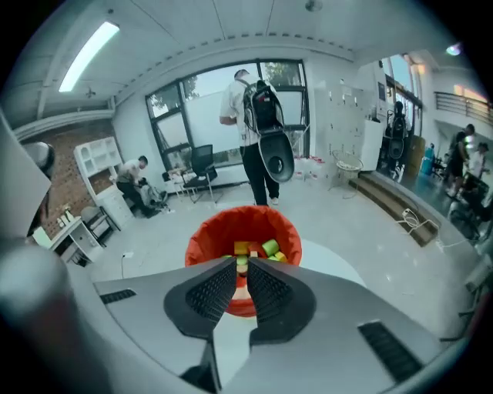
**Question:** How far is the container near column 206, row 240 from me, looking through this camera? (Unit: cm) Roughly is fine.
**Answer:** 21 centimeters

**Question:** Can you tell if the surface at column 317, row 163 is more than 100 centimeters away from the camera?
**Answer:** yes

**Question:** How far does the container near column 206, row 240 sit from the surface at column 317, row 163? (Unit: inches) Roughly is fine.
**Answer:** 84 inches

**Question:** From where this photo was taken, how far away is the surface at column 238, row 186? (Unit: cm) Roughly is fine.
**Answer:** 244 centimeters

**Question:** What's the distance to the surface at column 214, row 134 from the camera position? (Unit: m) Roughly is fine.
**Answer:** 2.22 meters

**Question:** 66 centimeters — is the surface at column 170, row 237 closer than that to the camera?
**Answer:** no

